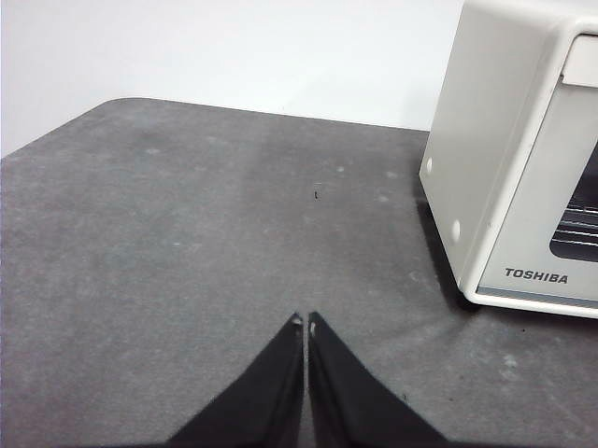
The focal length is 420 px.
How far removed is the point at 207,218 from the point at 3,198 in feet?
0.646

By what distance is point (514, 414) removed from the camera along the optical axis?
0.822 feet

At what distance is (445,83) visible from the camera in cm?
40.2

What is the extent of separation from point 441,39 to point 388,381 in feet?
1.809

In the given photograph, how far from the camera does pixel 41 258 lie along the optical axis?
0.337m

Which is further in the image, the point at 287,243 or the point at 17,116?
the point at 17,116

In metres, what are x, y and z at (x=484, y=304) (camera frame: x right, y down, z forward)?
(0.128, 0.058, 0.306)

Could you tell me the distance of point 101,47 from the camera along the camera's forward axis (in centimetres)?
67.1

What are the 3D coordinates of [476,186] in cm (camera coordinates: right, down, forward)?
(11.6, -2.6, 28.9)

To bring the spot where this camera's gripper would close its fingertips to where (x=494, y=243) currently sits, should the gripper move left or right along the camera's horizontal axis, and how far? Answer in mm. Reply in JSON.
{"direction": "right", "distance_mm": 121}

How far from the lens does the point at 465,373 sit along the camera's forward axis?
273 millimetres

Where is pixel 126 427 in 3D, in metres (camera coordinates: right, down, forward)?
(-0.094, 0.107, 0.223)

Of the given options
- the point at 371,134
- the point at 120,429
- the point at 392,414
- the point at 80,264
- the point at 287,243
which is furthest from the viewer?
the point at 371,134

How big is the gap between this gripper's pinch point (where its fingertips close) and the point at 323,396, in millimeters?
39

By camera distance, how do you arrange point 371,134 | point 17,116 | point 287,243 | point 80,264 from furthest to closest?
point 17,116 > point 371,134 > point 287,243 > point 80,264

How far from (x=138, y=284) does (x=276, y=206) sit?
0.167m

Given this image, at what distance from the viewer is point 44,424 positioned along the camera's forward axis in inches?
8.67

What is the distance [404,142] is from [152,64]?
1.365 ft

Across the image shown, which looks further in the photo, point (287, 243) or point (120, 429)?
point (287, 243)

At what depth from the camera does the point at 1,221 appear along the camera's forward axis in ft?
1.232

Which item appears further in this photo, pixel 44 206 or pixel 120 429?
pixel 44 206

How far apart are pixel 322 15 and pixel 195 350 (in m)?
0.540

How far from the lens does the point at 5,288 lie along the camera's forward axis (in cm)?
30.4

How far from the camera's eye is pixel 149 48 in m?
0.668

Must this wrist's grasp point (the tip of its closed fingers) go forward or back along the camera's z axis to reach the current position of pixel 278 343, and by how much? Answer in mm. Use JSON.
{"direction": "back", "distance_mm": 23}

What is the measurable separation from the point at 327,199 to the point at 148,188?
192 mm

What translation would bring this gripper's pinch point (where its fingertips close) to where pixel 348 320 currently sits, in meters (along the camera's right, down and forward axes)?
(0.030, 0.040, 0.183)
